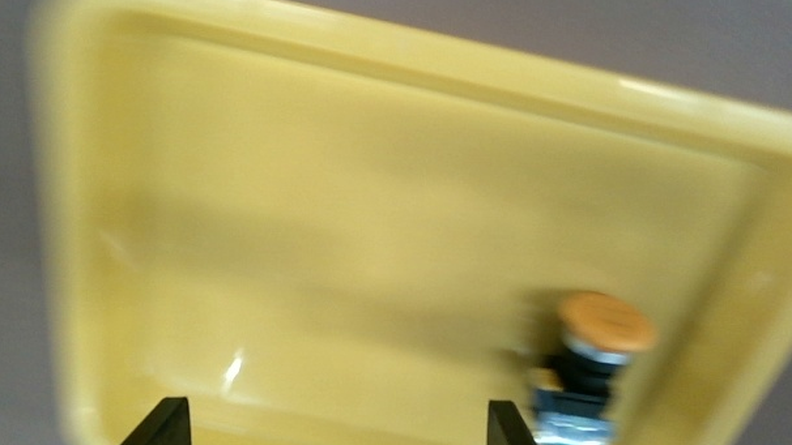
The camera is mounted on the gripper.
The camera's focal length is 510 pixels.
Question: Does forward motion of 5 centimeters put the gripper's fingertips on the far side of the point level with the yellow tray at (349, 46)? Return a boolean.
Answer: True

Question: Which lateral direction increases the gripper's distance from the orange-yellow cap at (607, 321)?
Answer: Left

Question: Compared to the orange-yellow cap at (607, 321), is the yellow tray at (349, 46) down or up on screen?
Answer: Up

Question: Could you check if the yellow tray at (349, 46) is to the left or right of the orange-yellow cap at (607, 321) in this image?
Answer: Left

